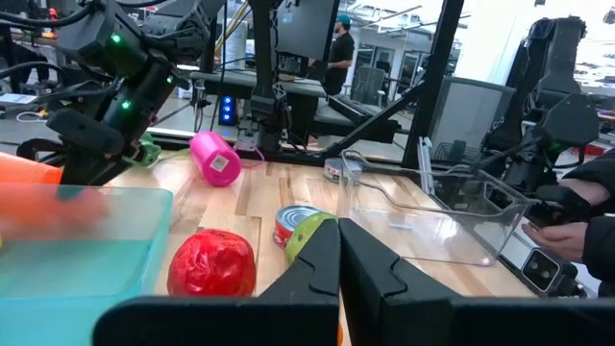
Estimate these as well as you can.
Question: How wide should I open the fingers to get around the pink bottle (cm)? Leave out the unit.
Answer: 6.8

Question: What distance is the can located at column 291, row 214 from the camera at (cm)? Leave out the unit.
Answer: 44.3

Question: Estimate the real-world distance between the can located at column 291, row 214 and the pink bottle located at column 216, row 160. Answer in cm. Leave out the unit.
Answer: 19.2

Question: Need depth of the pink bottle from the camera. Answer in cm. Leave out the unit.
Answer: 54.7

